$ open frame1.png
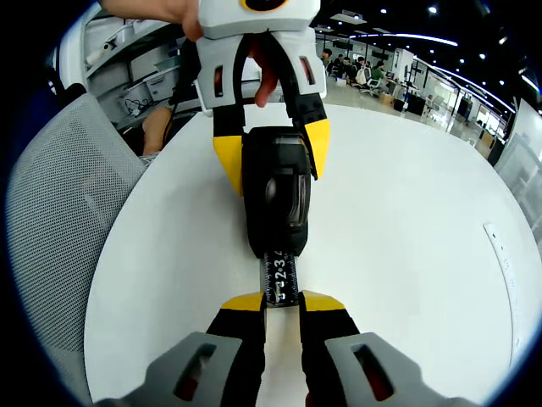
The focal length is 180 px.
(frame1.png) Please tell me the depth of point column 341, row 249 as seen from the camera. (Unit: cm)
15.0 cm
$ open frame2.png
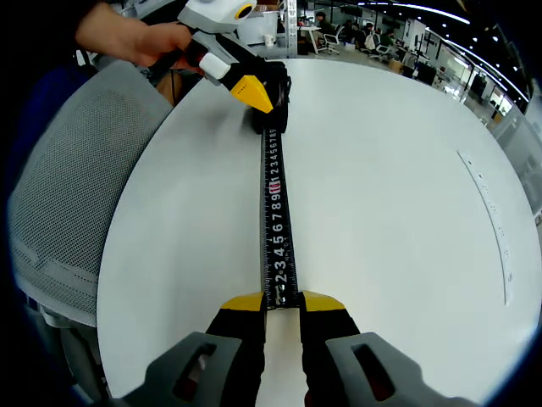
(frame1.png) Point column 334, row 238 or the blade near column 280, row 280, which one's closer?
The blade near column 280, row 280
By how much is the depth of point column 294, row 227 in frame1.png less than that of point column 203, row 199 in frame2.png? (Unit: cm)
5.5 cm
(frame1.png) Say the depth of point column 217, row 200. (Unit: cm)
19.1 cm
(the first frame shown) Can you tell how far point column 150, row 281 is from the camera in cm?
12.6 cm
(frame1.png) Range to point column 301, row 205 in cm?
11.5 cm
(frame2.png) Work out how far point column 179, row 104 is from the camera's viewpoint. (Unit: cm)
31.4 cm
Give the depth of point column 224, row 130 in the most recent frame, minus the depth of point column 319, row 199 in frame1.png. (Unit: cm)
4.3 cm
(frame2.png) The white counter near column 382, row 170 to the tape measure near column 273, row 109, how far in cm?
14.4 cm
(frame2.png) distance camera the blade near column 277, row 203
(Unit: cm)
15.2 cm
